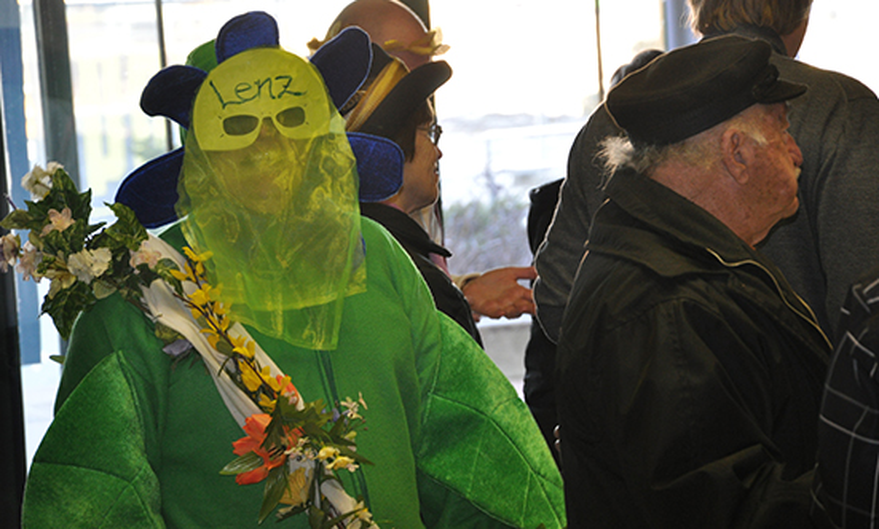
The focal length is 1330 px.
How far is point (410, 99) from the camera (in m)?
2.46
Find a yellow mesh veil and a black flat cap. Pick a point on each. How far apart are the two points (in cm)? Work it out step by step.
Yellow mesh veil: at (273, 198), depth ≈ 190.8 cm
Black flat cap: at (696, 90), depth ≈ 188.5 cm
Difference in the image plane ≈ 61.9 cm
Depth difference = 190.8 − 188.5 = 2.3 cm
Total distance = √(difference in the image plane² + depth difference²) = √(61.9² + 2.3²) = 61.9 cm
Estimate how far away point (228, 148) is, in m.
1.88
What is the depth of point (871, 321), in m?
1.43
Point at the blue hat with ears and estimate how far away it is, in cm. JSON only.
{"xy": [182, 94], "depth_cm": 195.1}
